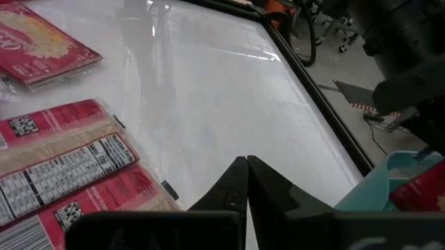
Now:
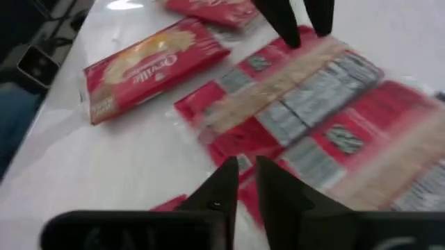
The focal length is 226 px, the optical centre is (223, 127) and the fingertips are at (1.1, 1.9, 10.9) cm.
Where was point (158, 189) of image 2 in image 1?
out of view
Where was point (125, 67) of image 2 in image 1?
out of view
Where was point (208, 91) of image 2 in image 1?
out of view
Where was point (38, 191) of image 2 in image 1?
out of view
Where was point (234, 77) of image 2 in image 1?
out of view
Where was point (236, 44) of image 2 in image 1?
[16, 99]
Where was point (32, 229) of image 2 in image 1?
out of view
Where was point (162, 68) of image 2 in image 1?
out of view
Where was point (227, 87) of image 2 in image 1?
out of view
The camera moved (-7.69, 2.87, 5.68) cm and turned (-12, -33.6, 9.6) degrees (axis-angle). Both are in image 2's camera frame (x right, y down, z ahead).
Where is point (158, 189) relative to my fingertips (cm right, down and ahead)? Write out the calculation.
Match in image 1: out of view, so can't triangulate
Estimated depth ≈ 18.6 cm
Right of the camera = (x − centre x) × depth ÷ focal length = (158 − 223) × 18.6 ÷ 226 = -5.3 cm
Down from the camera = (y − centre y) × depth ÷ focal length = (189 − 127) × 18.6 ÷ 226 = 5.1 cm
From the fingertips = (right, down, depth) − fingertips = (-5.3, 5.1, 18.6) − (1.1, 1.9, 10.9) = (-6.4, 3.2, 7.7) cm
Between the fingers? no
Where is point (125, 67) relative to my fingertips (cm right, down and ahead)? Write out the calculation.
Match in image 1: out of view, so can't triangulate
Estimated depth ≈ 25.3 cm
Right of the camera = (x − centre x) × depth ÷ focal length = (125 − 223) × 25.3 ÷ 226 = -11.0 cm
Down from the camera = (y − centre y) × depth ÷ focal length = (67 − 127) × 25.3 ÷ 226 = -6.7 cm
From the fingertips = (right, down, depth) − fingertips = (-11.0, -6.7, 25.3) − (1.1, 1.9, 10.9) = (-12.1, -8.6, 14.4) cm
Between the fingers? no
